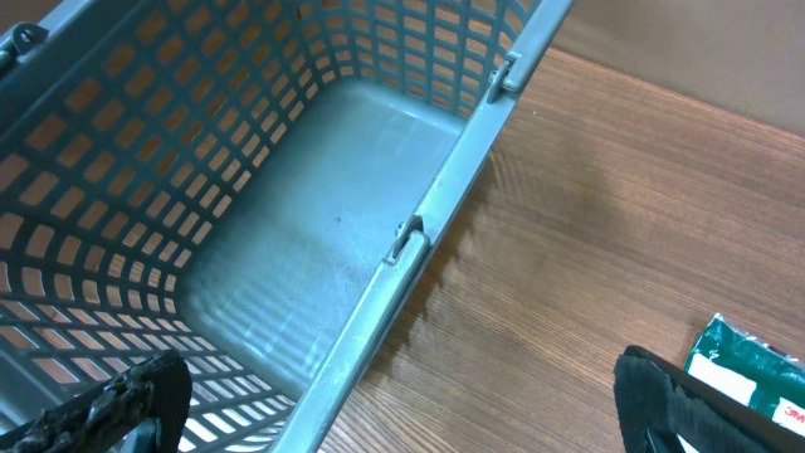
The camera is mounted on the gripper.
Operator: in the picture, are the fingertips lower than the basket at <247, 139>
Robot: Yep
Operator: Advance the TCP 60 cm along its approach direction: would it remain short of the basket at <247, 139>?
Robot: Nope
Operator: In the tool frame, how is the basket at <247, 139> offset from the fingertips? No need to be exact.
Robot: Left by 17 cm; down by 4 cm; forward by 37 cm
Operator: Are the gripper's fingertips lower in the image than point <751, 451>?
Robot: Nope
